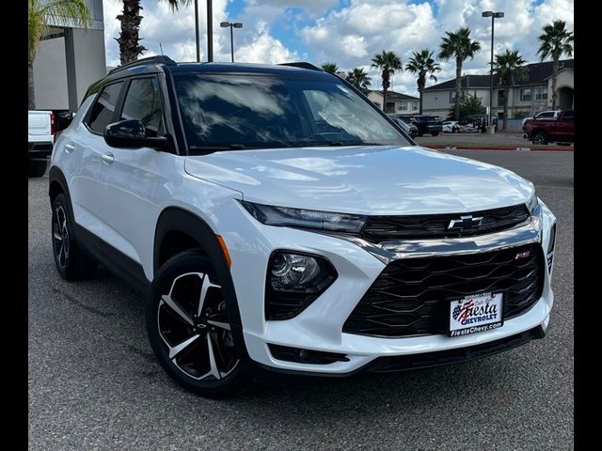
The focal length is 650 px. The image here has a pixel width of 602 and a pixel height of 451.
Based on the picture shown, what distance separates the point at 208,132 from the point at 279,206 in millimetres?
1127

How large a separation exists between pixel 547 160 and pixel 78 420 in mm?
18493

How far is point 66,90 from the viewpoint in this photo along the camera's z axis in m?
36.7

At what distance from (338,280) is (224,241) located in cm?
58

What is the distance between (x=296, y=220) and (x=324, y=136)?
1400 millimetres

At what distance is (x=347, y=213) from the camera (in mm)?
2756

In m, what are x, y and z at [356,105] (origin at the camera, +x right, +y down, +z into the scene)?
(0.40, -0.85, 4.59)

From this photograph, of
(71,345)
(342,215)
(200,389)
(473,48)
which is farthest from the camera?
(473,48)

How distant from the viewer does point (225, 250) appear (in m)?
2.95

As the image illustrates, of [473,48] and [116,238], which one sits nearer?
[116,238]

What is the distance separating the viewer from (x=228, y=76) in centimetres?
417

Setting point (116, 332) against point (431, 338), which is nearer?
point (431, 338)

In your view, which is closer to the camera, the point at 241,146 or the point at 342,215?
the point at 342,215

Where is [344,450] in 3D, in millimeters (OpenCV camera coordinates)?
(193, 993, 2861)

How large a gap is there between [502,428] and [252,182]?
1.65 m

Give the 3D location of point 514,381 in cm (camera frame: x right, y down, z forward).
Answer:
(118, 86, 358)

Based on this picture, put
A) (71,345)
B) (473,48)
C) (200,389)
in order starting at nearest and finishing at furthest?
(200,389)
(71,345)
(473,48)

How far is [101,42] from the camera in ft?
94.1

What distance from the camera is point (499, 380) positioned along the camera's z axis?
3.59 meters

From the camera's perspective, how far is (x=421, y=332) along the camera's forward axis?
2850 millimetres

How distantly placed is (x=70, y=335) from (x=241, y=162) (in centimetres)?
192

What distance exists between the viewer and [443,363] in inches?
113

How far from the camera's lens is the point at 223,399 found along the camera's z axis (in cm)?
328
